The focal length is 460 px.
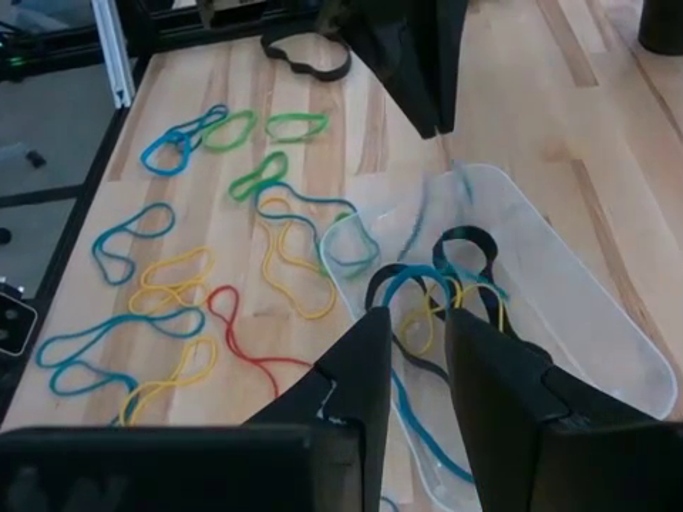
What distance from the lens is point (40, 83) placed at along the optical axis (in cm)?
237.4

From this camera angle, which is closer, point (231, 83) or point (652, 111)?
point (652, 111)

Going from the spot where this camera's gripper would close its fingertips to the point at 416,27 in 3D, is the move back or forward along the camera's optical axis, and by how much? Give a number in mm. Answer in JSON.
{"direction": "forward", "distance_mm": 113}

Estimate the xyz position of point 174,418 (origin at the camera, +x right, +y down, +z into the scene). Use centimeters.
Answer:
(-12.3, 12.0, 35.4)

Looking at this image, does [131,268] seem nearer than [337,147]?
Yes

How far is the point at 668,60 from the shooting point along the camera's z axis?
0.443 meters

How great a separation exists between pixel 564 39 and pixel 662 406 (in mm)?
434

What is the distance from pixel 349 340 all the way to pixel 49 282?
18.21 inches

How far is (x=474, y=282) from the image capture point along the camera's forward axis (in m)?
0.325

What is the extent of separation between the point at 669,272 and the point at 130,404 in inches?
16.56

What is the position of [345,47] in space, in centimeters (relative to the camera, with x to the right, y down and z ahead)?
(0.5, -25.7, 57.1)

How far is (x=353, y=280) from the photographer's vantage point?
38.4cm

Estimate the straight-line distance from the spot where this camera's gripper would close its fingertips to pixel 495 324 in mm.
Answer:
229

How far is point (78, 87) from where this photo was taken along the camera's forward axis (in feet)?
7.500

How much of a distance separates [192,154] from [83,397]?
0.865 feet

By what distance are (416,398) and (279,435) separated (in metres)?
0.298

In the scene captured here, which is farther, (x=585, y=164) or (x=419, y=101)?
(x=585, y=164)

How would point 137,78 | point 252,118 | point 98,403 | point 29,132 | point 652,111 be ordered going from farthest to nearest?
1. point 29,132
2. point 137,78
3. point 252,118
4. point 652,111
5. point 98,403

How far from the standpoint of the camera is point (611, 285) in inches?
13.03

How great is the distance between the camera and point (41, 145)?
2069 mm

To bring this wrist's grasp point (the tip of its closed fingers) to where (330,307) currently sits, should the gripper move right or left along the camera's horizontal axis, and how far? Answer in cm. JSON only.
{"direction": "left", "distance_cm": 2.8}

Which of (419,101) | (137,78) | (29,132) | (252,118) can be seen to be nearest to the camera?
(419,101)

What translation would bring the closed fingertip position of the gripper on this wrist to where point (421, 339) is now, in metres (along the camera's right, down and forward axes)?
(0.039, 0.043, 0.228)

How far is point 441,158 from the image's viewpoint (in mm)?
437

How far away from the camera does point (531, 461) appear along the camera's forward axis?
0.063 metres

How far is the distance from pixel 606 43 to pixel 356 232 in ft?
1.157

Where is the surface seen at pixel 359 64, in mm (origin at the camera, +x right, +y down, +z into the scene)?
(22, -227, 548)
